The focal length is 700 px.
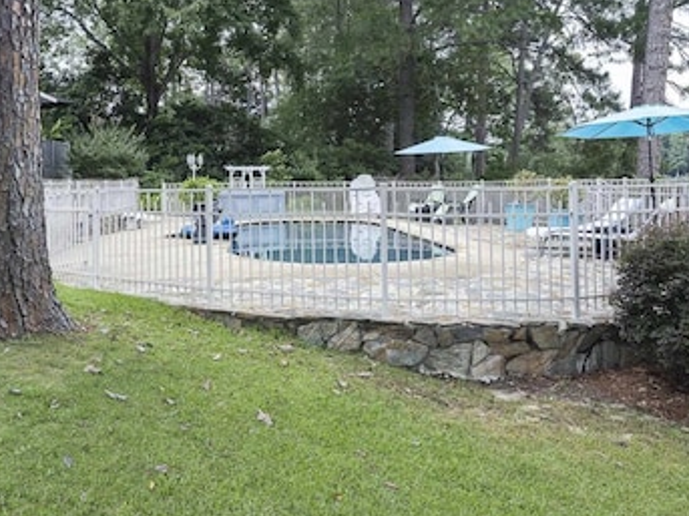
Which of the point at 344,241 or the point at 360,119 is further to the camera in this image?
the point at 360,119

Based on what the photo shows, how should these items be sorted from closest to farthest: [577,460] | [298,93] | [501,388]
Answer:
1. [577,460]
2. [501,388]
3. [298,93]

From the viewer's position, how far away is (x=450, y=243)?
6313 millimetres

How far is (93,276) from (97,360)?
2813mm

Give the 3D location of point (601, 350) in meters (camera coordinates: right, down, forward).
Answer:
(2.13, 0.77, 6.32)

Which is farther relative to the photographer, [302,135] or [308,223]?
[302,135]

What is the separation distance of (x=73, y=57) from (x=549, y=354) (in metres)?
23.8

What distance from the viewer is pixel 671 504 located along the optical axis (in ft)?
12.6

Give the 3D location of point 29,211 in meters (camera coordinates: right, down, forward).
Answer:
(-2.11, -0.31, 4.42)

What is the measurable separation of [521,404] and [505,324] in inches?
30.6

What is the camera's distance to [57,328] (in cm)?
460

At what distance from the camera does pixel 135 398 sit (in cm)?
394

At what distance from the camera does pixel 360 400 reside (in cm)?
475

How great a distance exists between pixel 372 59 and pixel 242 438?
827 inches

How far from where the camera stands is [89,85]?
23.9 meters

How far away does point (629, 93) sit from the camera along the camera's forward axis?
27743 millimetres

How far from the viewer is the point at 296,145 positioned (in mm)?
26087

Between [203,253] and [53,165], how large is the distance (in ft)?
34.5

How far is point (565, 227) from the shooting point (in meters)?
6.74

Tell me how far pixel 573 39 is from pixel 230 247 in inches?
943

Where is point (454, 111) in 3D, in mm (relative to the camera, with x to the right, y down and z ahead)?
(4488, -6150, 29790)

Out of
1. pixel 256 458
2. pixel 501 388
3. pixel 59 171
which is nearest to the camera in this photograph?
pixel 256 458

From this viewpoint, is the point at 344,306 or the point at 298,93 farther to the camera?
the point at 298,93
